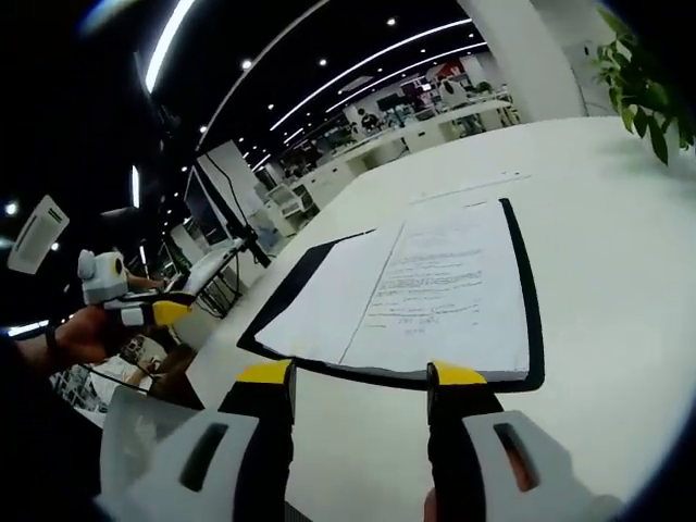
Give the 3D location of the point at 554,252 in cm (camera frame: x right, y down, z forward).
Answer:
(23.0, -1.6, 19.4)

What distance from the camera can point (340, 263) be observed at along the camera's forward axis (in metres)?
0.436

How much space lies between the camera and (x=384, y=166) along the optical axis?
41.03 inches

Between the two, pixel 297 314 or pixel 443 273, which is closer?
pixel 443 273

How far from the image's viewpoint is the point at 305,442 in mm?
177

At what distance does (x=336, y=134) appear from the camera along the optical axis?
4851 mm

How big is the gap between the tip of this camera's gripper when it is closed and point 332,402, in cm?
11.8

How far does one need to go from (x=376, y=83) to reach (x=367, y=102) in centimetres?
73.3

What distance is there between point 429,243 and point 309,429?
0.292 meters

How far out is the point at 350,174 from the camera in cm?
253.6

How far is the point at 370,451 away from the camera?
0.480 ft

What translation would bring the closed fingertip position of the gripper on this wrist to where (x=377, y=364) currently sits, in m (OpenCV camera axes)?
(0.017, 0.034, 0.083)

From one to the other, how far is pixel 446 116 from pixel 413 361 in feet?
8.908

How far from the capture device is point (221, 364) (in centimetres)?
37.2

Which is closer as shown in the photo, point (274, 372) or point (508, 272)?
point (274, 372)

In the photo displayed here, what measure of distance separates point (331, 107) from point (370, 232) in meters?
5.931

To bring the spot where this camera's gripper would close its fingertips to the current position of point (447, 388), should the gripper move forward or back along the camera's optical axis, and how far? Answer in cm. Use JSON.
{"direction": "back", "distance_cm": 4.5}

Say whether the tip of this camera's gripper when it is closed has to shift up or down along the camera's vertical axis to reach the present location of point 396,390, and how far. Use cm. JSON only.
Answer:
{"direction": "down", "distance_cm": 5.3}

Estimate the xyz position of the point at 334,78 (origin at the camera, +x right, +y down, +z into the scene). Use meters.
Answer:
(-0.494, -4.184, 3.856)

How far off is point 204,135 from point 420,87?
4382 millimetres

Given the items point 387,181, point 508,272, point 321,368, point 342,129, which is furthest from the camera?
point 342,129

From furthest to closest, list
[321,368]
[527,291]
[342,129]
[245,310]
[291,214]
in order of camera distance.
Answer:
[342,129] > [291,214] > [245,310] > [321,368] > [527,291]

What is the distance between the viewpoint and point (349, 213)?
2.234ft

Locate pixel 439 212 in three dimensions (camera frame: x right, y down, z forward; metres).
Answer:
(0.152, -0.098, 0.392)

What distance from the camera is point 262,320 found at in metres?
0.429

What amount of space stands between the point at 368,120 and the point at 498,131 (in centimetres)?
499.0

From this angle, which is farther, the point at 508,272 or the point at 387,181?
the point at 387,181
